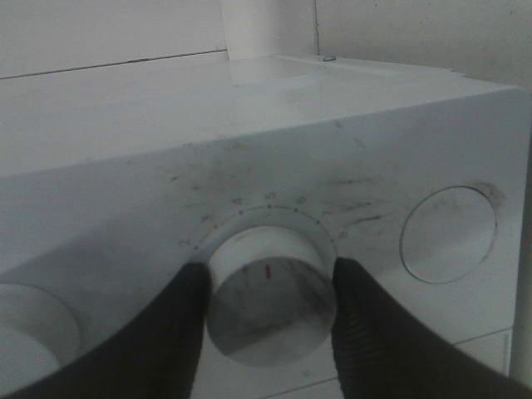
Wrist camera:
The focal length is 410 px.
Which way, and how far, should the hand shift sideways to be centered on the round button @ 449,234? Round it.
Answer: 6 centimetres to the right
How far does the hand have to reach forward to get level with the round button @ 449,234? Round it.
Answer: Roughly 2 centimetres
